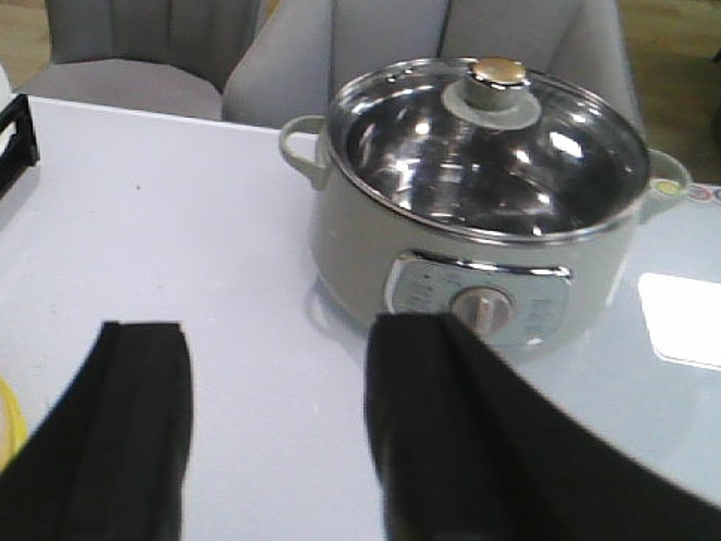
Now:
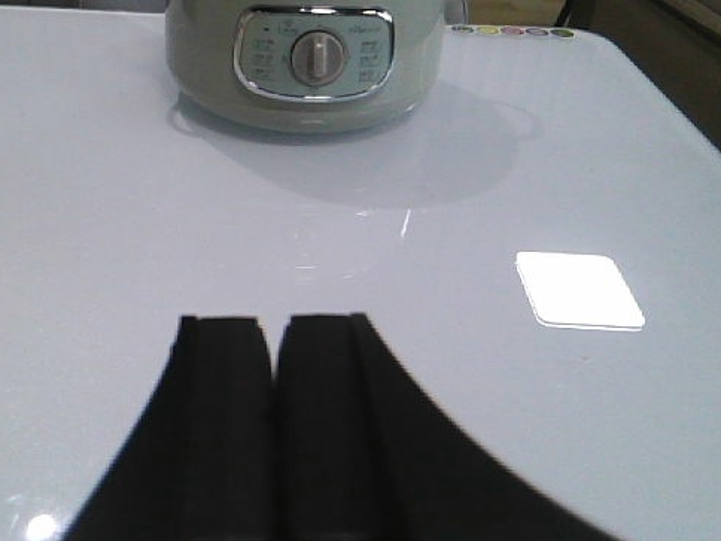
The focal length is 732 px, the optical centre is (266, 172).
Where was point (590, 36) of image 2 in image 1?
out of view
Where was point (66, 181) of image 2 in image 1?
[200, 398]
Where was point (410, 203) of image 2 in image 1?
hidden
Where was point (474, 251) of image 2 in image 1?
out of view
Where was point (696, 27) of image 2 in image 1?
out of view
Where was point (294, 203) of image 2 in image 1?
hidden
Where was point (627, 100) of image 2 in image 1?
out of view
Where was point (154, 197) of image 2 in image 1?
[288, 436]
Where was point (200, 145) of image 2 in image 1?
[338, 355]
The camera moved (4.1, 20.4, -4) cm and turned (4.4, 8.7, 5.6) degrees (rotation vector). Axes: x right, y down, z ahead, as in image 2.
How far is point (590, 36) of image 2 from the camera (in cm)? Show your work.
Same point in image 1: out of view, so can't triangulate
Depth by eye ≈ 84.1 cm
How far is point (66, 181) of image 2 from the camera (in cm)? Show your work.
Same point in image 1: (200, 398)
Lens distortion: small
With the camera's turn undone = (200, 398) rotated by (-4.4, -8.7, -5.6) degrees = (109, 479)
Shift in y = 479 − 181 = 298 px
Pixels from centre = 479 − 172 = 307 px
Depth = (focal length × move down − pixels from centre × move ahead) ÷ shift = (732 × 20.4 − 307 × (-4)) ÷ 298 = (14932.8 − (-1228)) ÷ 298 = 16160.8 ÷ 298 = 54.2 cm
